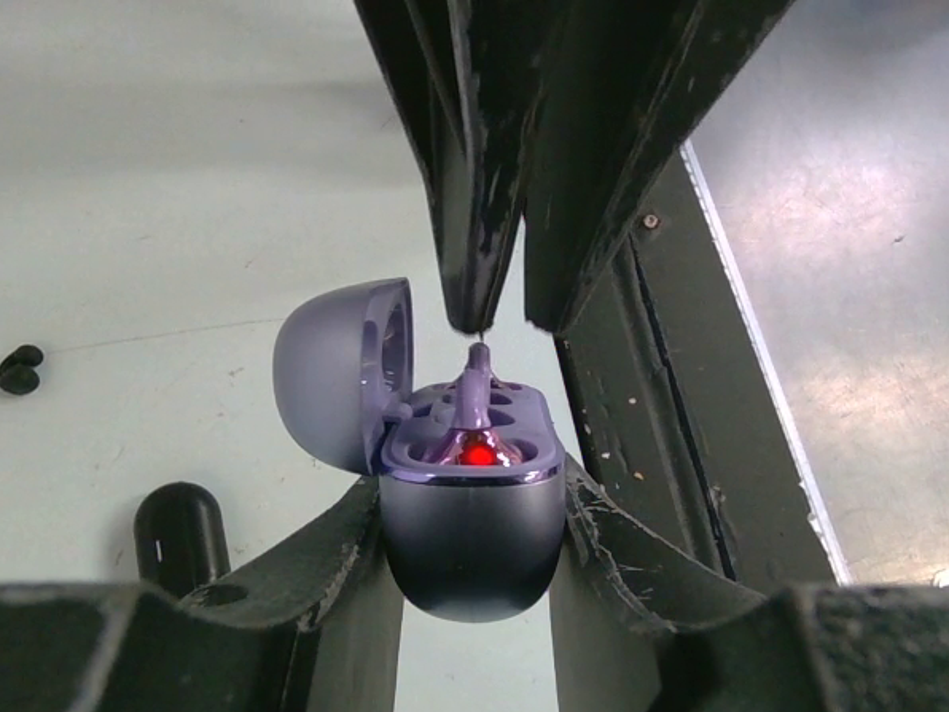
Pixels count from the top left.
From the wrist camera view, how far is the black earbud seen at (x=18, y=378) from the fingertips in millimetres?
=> 317 mm
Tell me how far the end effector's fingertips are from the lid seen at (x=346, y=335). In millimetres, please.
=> 63 mm
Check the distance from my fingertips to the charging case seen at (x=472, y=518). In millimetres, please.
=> 58 mm
